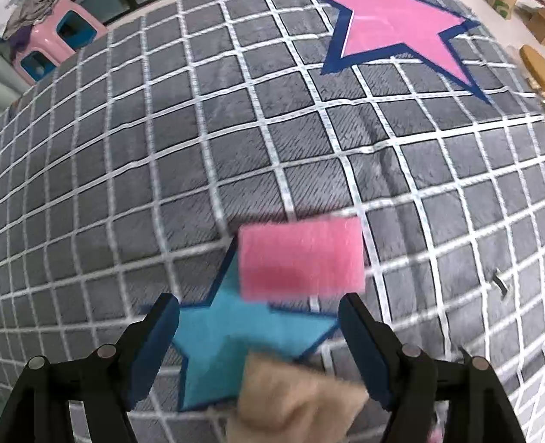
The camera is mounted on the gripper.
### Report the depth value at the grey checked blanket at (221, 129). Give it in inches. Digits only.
7.0

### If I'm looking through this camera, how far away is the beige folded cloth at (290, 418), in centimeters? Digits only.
11.5

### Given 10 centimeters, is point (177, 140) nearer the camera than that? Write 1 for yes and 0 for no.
0

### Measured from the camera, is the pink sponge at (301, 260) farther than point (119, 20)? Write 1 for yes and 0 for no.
0

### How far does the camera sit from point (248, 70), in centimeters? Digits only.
18.4

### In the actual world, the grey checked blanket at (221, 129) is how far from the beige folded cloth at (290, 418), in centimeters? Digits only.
18.8

